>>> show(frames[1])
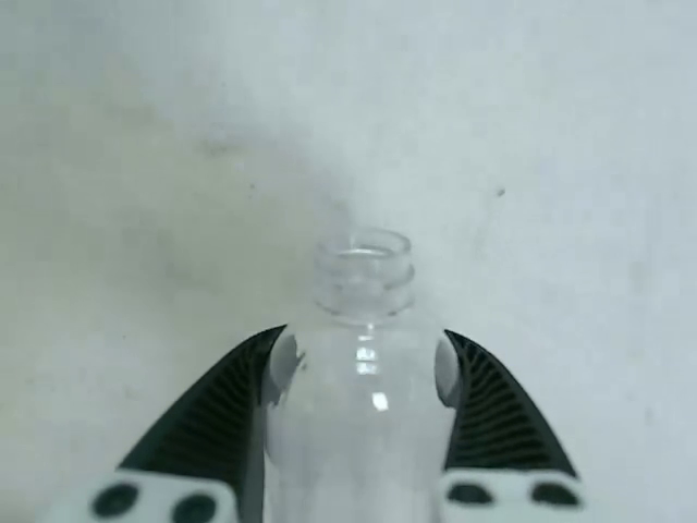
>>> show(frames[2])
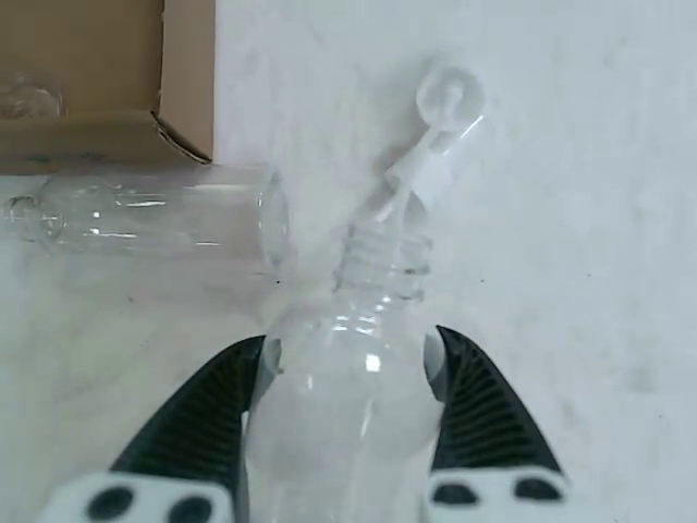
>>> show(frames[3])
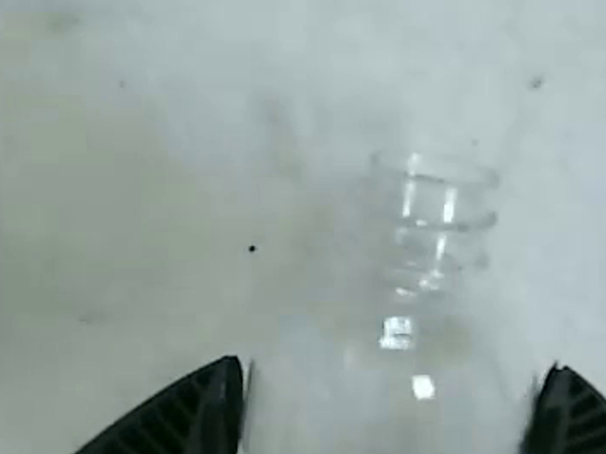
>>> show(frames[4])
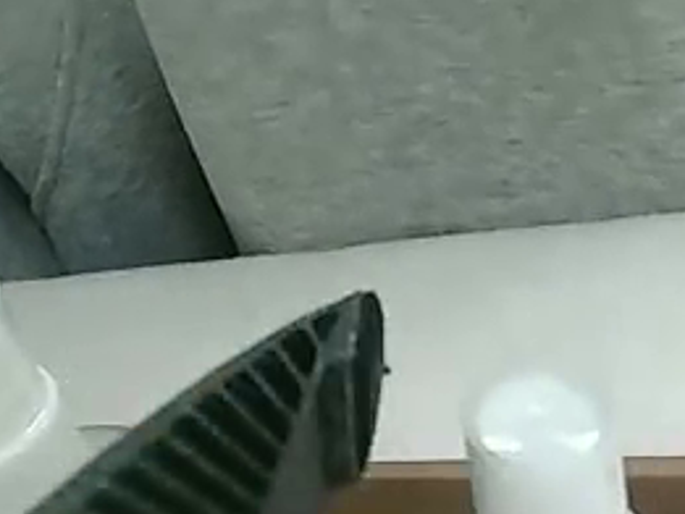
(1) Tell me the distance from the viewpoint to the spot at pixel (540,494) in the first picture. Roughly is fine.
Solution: around 74mm
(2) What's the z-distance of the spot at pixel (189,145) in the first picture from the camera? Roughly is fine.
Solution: around 122mm
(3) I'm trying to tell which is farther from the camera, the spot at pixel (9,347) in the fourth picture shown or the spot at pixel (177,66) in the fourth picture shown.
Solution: the spot at pixel (177,66) in the fourth picture shown
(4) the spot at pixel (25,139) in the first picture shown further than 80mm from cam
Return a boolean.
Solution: true
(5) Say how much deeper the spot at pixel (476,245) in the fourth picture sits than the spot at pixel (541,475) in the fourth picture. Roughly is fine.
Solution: around 212mm
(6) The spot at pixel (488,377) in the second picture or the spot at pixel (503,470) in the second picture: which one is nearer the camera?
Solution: the spot at pixel (503,470) in the second picture
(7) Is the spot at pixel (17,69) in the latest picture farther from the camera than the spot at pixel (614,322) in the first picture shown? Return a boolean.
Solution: true
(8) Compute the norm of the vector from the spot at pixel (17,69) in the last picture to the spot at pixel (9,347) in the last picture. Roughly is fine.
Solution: around 201mm
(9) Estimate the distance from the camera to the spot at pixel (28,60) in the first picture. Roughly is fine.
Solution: around 114mm
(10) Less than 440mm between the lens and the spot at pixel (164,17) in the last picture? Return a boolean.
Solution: true
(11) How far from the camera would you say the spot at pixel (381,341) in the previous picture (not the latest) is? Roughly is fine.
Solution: around 128mm
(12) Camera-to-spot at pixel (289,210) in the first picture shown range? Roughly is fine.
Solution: around 128mm
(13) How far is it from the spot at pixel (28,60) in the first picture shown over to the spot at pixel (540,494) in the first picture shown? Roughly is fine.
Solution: around 139mm
